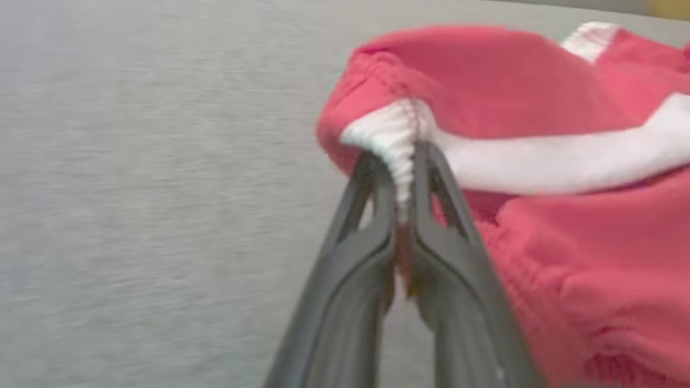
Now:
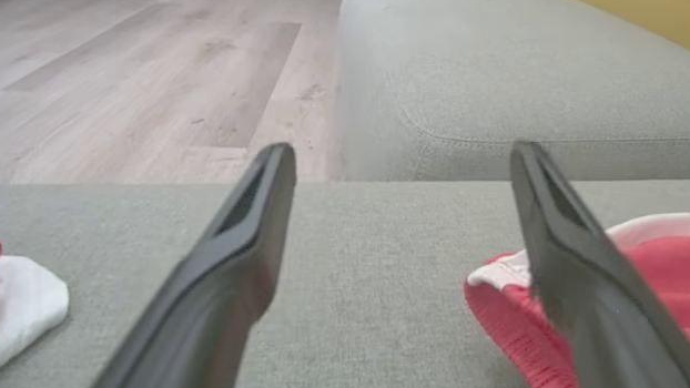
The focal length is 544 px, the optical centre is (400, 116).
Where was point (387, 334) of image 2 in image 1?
[302, 98]
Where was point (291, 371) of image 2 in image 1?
[213, 126]
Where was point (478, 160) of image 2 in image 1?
out of view
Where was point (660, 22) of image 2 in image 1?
out of view
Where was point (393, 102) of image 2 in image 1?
out of view
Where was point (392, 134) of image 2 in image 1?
out of view
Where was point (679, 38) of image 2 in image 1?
out of view
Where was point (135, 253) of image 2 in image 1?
out of view
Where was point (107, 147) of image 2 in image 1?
out of view
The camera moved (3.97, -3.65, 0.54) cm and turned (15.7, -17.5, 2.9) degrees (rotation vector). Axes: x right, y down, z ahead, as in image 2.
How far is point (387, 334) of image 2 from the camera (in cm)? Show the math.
Match in image 1: (302, 98)
Lens distortion: small
Corrected for the turn = (302, 98) rotated by (-15.7, 17.5, -2.9) degrees = (473, 251)
Parallax in x = 473 - 387 = 86 px
Pixels from centre = 473 - 400 = 73 px
Depth = (focal length * move right - pixels from centre * move ahead) / parallax = (544 * 3.97 - 73 * 0.54) / 86 = (2159.68 - 39.42) / 86 = 2120.26 / 86 = 24.7 cm
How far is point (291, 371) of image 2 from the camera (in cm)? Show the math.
Match in image 1: (213, 126)
Lens distortion: small
Corrected for the turn = (213, 126) rotated by (-15.7, 17.5, -2.9) degrees = (387, 281)
Parallax in x = 387 - 291 = 96 px
Pixels from centre = 387 - 400 = -13 px
Depth = (focal length * move right - pixels from centre * move ahead) / parallax = (544 * 3.97 - (-13) * 0.54) / 96 = (2159.68 - (-7.02)) / 96 = 2166.7 / 96 = 22.6 cm
